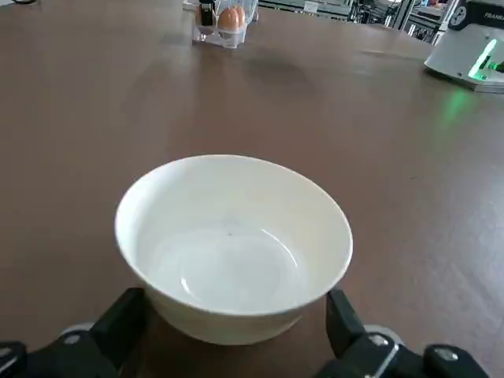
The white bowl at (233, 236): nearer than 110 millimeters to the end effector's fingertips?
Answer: yes
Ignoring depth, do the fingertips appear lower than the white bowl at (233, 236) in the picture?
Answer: yes
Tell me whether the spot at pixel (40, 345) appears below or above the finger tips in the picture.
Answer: below
